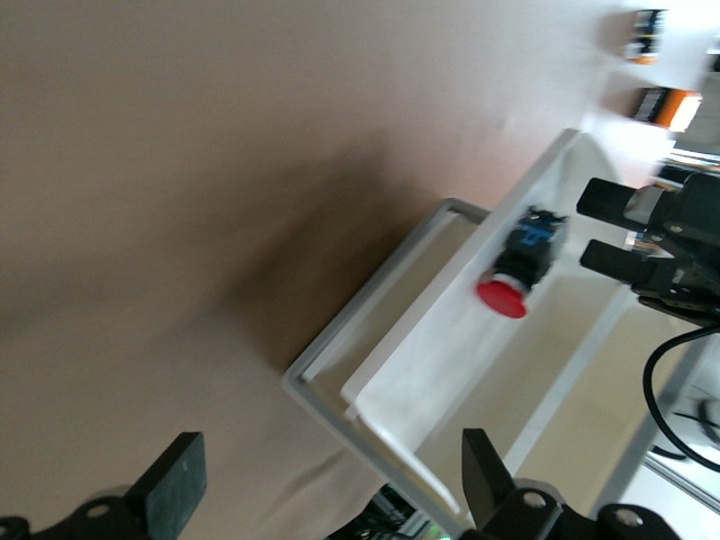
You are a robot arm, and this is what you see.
[INFO] lens-to-surface at [521, 150] distance (inches): 23.7
[INFO] the surface at [17, 176] observed depth (inches): 8.5
[INFO] the surface at [254, 217] z-depth (inches): 13.1
[INFO] closer one (the surface at [703, 203], the surface at [563, 45]): surface at [703, 203]
[INFO] 3D dist the surface at [563, 45] to the surface at [254, 217] (inches): 18.7
[INFO] sensor-to-surface at [287, 455] distance (inches): 20.7
[INFO] the surface at [213, 46]–the surface at [521, 150] distance (inches): 18.4
